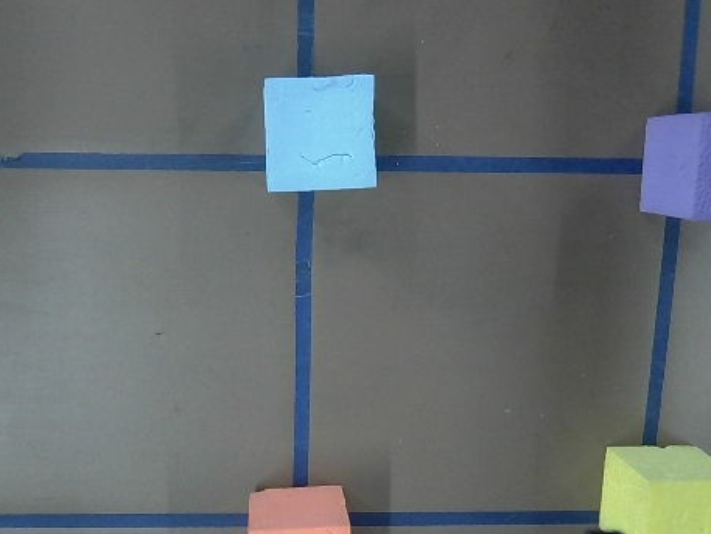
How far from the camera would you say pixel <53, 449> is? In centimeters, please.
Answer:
Roughly 45.9 centimeters.
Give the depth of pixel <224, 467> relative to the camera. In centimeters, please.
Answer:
47.3 centimeters from the camera.
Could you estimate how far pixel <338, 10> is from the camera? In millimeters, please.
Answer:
Estimated at 441 millimeters.
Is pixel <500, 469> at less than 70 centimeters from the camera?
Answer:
Yes
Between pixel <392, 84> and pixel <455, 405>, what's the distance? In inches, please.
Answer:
roughly 8.3 inches
